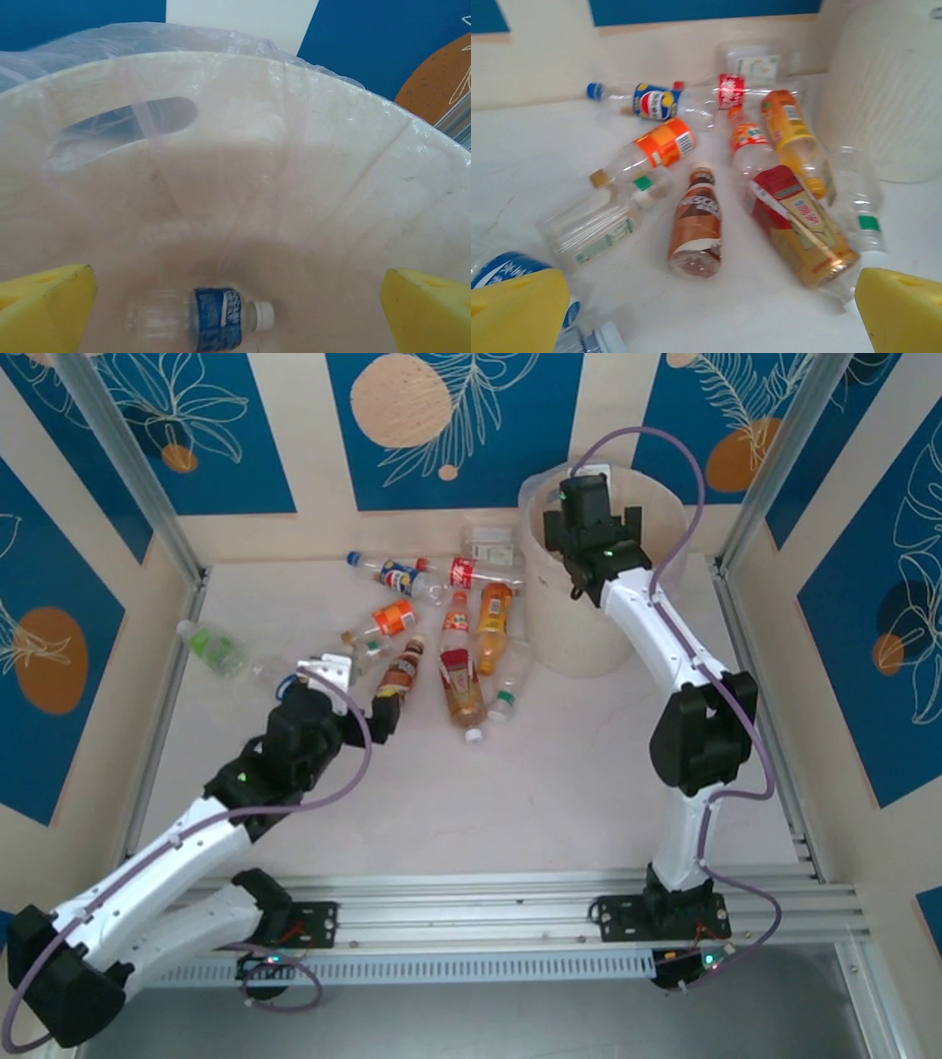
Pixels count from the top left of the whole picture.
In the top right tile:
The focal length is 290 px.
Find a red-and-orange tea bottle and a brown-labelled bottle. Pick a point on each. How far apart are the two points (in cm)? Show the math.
Red-and-orange tea bottle: pixel (798, 220), depth ~ 31.1 cm
Brown-labelled bottle: pixel (696, 224), depth ~ 30.6 cm
Offset across the image ~ 11.1 cm
Depth offset = 31.1 - 30.6 = 0.5 cm
Straight-line distance = sqrt(offset across the image**2 + depth offset**2) = sqrt(11.1**2 + 0.5**2) = 11.1 cm
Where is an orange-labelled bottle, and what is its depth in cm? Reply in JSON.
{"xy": [662, 143], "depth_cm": 39.5}
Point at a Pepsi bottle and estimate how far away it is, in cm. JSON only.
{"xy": [651, 101], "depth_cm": 47.2}
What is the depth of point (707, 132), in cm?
49.7
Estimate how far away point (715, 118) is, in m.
0.48
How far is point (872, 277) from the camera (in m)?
0.09
